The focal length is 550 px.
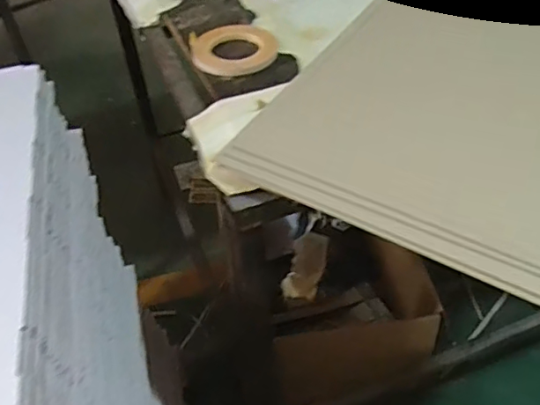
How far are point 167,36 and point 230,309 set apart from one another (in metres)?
0.866

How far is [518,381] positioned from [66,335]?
1188 millimetres

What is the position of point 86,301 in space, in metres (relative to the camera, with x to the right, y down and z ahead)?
(-0.219, 0.119, 0.655)

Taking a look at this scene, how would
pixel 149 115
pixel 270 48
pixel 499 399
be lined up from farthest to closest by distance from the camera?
1. pixel 149 115
2. pixel 499 399
3. pixel 270 48

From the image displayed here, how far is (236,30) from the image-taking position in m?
0.831

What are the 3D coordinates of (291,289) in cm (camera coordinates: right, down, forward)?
(2.6, 10.8, 68.0)

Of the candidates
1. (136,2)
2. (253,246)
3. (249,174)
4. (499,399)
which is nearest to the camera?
(249,174)

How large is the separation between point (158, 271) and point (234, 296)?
0.294 m

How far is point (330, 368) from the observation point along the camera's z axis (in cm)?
138.4

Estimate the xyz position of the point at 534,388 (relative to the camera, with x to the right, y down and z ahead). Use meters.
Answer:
(0.653, 0.460, 1.354)

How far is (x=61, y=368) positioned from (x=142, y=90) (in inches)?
49.66

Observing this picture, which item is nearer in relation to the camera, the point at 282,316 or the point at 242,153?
the point at 242,153

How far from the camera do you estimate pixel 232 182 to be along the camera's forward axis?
61.4 centimetres

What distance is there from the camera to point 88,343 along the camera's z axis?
0.610m

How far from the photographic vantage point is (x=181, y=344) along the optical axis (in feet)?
5.064

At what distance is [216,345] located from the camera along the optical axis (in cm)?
151.2

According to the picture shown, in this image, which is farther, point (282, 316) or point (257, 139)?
point (282, 316)

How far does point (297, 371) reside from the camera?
139.0 cm

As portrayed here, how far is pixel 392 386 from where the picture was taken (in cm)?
134.9

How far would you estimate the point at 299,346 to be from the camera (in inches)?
55.61

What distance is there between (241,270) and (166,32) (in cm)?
82.0

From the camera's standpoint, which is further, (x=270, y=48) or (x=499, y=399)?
(x=499, y=399)

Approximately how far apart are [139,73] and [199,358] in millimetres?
841
